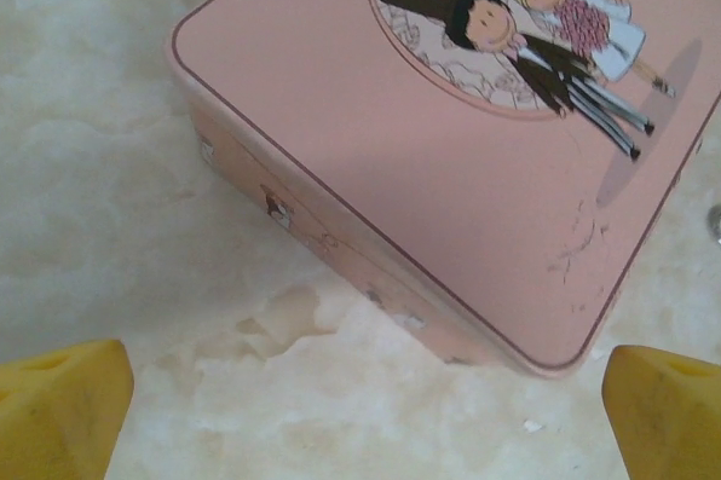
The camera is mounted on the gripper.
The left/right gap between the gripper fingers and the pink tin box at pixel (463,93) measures 4 cm to the right.
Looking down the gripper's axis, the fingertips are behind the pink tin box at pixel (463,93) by 11 cm.
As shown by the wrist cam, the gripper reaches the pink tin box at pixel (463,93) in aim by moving up.
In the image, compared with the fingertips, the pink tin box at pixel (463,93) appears higher.
